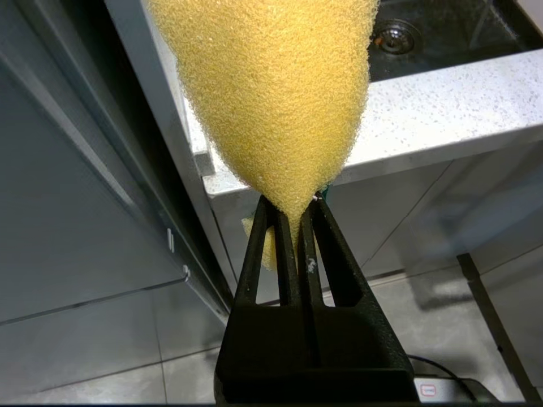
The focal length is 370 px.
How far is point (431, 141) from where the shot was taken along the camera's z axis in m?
0.398

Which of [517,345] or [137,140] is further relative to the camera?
[517,345]

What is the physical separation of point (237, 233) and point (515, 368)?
1.053 metres

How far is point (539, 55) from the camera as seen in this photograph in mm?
451

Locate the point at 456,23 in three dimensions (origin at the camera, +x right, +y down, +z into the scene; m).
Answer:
(0.389, -0.380, 0.787)

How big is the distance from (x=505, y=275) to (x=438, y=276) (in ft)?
0.810

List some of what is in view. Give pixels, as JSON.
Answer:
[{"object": "yellow sponge", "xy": [274, 90]}]

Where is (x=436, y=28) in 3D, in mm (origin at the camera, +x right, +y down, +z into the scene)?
(345, -367, 782)

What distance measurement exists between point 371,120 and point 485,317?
39.96 inches

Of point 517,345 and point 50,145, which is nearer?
point 50,145

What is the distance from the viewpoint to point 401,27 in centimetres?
78.2

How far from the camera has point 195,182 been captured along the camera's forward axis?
35.6cm

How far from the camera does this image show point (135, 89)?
0.896ft

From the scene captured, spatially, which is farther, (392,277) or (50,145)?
(392,277)

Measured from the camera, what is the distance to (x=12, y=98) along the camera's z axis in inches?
6.80

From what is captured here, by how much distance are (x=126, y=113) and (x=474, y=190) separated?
55.0 cm

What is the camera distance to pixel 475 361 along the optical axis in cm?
110.1

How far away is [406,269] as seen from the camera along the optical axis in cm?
111.9
